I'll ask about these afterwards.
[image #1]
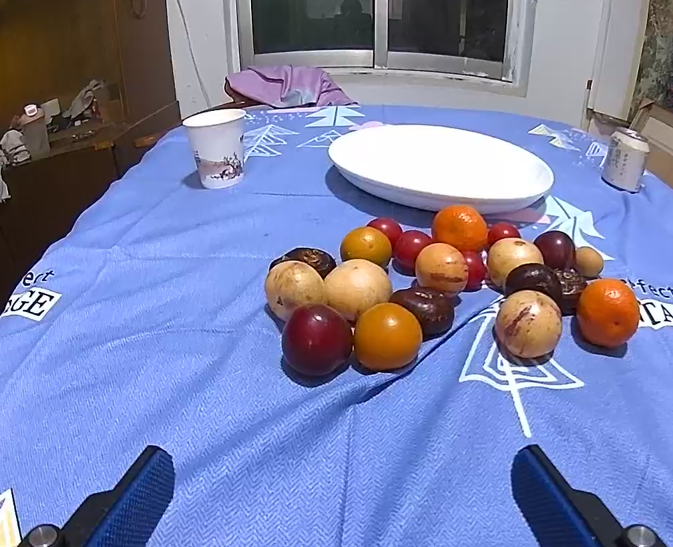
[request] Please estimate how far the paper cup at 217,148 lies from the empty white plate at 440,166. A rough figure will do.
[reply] around 0.27 meters
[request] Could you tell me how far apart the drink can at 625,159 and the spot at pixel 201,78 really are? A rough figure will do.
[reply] around 1.47 meters
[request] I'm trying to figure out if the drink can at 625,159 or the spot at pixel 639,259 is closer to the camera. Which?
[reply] the spot at pixel 639,259
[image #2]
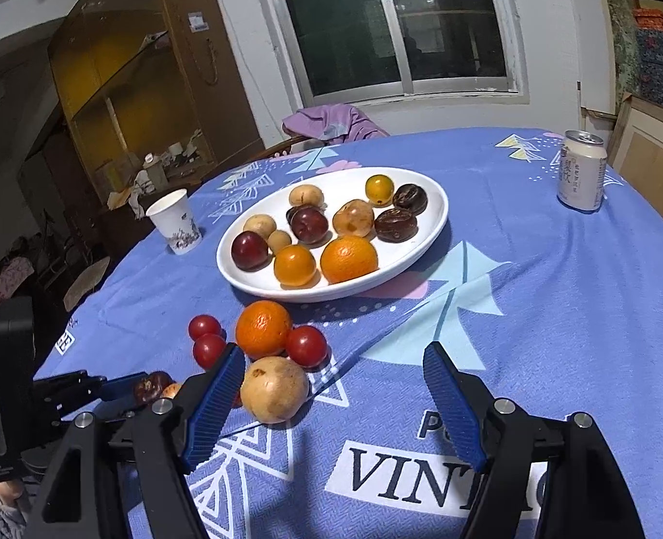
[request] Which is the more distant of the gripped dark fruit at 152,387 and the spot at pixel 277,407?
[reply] the gripped dark fruit at 152,387
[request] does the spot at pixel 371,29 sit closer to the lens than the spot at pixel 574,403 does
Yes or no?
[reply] no
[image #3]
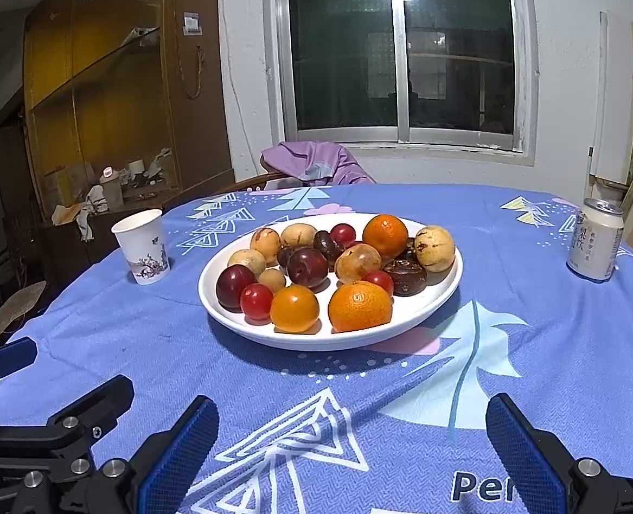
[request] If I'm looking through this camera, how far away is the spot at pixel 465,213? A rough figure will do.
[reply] around 0.50 meters
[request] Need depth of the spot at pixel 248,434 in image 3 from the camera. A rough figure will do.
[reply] around 0.19 meters
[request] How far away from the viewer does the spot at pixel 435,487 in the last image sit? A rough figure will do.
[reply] around 0.14 meters
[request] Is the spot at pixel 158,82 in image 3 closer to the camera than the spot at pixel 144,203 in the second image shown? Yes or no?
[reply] yes
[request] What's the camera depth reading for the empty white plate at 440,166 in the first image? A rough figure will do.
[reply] around 0.49 meters
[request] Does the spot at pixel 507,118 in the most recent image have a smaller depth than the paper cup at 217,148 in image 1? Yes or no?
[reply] no
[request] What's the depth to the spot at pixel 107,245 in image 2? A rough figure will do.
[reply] around 1.54 meters
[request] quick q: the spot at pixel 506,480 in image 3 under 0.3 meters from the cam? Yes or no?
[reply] yes
